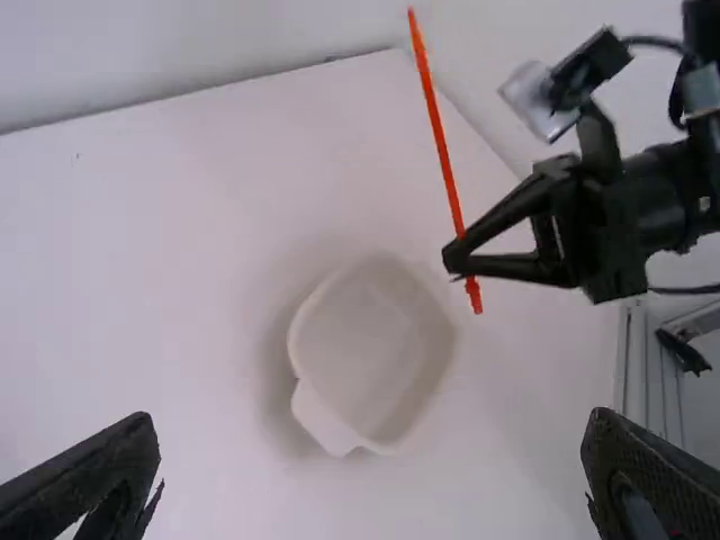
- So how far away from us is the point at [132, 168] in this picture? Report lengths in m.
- Roughly 0.378 metres from the viewpoint.
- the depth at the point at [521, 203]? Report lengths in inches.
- Close to 10.2 inches.
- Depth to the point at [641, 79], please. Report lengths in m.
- It's 0.717 metres away.
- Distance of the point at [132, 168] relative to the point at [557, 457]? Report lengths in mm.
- roughly 537 millimetres
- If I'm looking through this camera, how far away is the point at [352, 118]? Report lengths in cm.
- Somewhere near 62.5 centimetres.
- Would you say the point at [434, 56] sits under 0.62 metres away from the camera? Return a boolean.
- False
